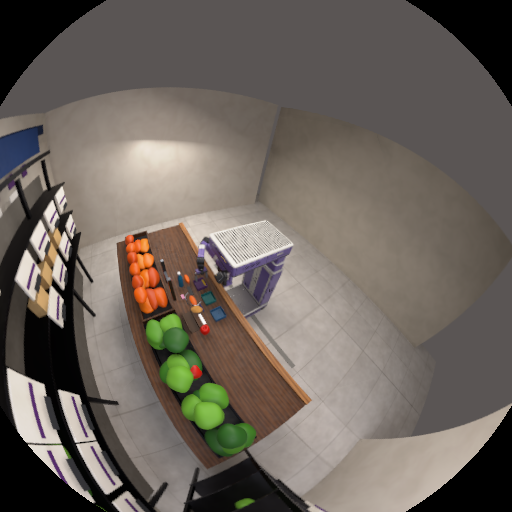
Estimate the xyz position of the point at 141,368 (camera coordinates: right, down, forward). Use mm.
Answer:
(-1478, 1452, 1649)

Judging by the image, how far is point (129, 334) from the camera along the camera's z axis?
1916mm

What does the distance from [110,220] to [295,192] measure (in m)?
4.40

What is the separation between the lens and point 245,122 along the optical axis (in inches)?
128.78

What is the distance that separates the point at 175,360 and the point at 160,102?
12.416 feet

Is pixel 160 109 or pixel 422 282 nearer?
pixel 160 109

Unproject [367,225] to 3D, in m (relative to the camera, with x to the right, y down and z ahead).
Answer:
(2.205, -0.603, 3.025)

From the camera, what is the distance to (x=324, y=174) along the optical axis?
342.8 cm

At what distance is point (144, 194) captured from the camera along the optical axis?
10.096 feet

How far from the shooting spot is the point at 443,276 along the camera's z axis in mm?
1898

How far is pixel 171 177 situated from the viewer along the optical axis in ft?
10.61

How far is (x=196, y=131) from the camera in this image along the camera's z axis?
284.5cm

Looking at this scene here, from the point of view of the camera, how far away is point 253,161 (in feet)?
13.79

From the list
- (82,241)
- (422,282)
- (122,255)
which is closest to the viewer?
(122,255)

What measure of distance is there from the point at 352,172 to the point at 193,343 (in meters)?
3.77

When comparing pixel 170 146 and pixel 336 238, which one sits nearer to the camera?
pixel 170 146

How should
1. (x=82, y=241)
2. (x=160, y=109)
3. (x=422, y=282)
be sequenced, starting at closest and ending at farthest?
(x=160, y=109), (x=422, y=282), (x=82, y=241)

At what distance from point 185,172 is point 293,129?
9.101 ft

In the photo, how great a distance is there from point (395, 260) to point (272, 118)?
13.984 feet

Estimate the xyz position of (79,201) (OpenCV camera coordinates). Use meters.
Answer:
(-3.411, -1.053, 2.124)

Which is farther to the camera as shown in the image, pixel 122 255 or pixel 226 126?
pixel 226 126

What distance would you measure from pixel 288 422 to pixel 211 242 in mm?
2386

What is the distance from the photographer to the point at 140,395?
138.7 centimetres
